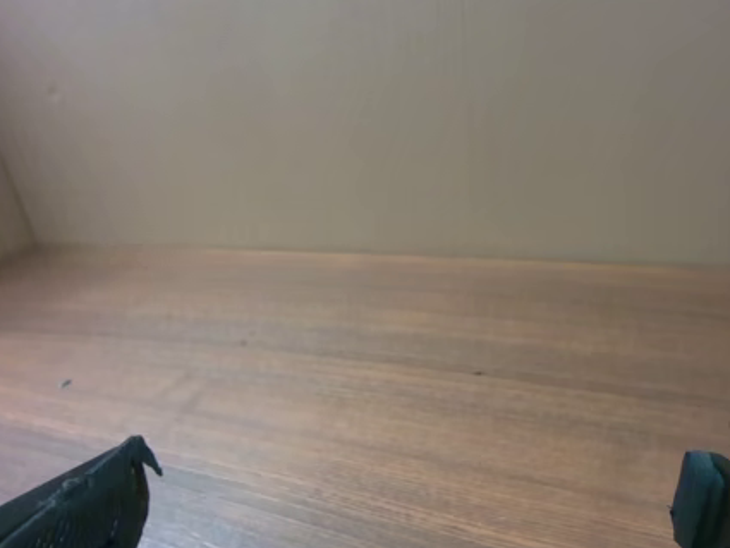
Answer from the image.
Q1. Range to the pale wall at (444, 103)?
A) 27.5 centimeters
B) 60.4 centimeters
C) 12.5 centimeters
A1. B) 60.4 centimeters

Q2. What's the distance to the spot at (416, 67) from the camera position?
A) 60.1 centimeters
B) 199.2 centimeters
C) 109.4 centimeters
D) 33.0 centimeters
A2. A) 60.1 centimeters

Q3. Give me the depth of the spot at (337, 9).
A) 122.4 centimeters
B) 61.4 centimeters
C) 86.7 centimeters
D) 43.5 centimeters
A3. B) 61.4 centimeters

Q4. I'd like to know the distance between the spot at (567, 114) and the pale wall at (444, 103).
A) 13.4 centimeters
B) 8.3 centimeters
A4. A) 13.4 centimeters

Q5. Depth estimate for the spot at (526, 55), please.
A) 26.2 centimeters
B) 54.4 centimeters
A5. B) 54.4 centimeters

